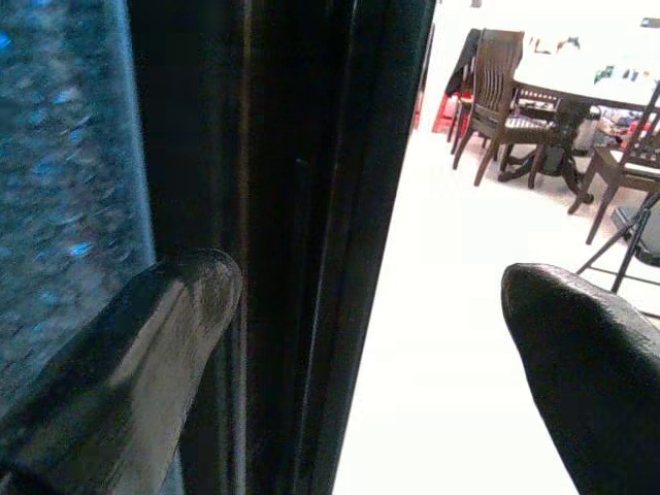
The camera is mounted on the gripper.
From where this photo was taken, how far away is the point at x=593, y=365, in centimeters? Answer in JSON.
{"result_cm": 6.9}
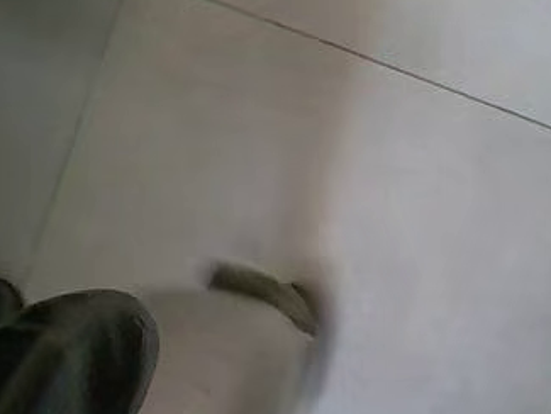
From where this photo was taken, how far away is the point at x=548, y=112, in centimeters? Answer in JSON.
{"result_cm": 64.3}
